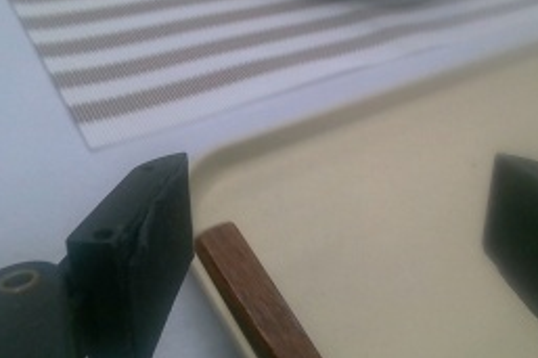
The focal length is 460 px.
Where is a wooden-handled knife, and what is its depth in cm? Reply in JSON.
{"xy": [273, 329], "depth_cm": 13.8}
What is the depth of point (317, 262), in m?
0.171
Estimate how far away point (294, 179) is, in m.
0.192
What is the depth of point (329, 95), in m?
0.236
